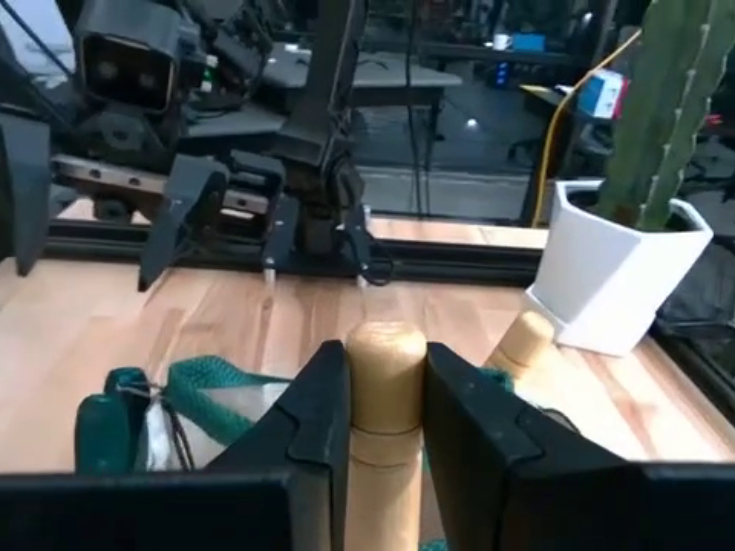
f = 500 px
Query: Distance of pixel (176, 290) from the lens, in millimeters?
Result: I'd say 527 mm.
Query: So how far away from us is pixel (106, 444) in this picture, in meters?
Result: Depth: 0.167 m.
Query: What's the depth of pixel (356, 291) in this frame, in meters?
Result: It's about 0.562 m away.
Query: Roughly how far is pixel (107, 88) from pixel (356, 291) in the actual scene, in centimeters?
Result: About 35.6 cm.
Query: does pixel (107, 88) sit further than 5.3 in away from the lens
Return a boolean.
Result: true
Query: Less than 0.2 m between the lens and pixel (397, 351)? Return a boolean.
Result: true
